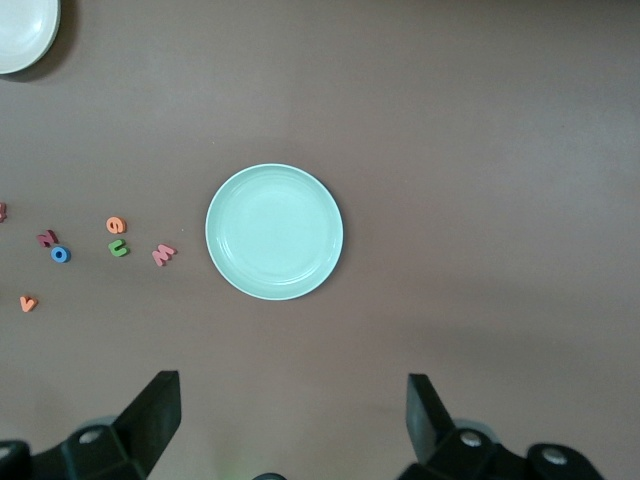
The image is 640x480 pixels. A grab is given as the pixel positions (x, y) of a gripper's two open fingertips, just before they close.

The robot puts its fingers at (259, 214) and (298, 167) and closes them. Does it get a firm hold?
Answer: No

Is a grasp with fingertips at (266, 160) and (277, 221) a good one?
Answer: Yes

